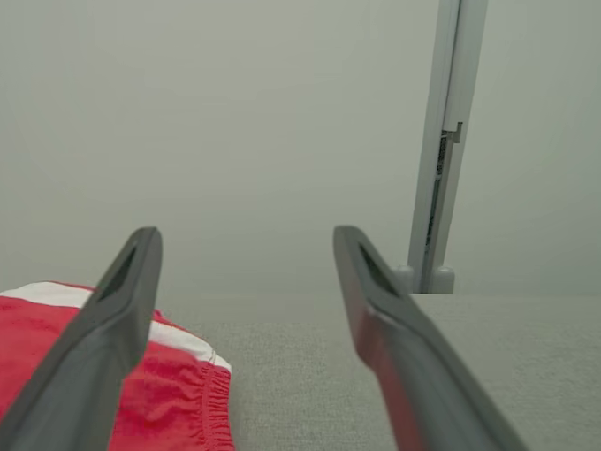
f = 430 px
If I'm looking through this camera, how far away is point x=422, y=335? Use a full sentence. The estimated depth of point x=422, y=335 from the camera is 2.9 in.
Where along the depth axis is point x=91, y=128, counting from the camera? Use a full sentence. In this image, the depth of point x=91, y=128 is roughly 27.0 in.
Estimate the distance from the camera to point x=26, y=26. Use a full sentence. In camera coordinates, point x=26, y=26 has a depth of 24.5 in.
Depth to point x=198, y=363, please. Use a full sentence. The picture puts point x=198, y=363 at a depth of 11.1 in.
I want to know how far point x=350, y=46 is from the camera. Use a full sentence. The distance between the camera and point x=350, y=46 comes out to 26.4 in.
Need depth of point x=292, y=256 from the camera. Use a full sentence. The distance from the camera to point x=292, y=256 is 31.2 in.
